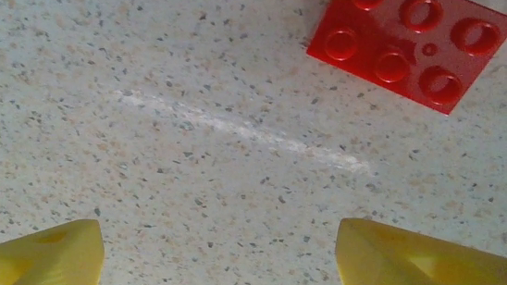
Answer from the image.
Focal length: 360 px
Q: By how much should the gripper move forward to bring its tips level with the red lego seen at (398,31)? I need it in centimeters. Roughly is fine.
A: 3 cm
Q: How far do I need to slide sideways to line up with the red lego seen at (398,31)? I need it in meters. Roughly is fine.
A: right 0.05 m
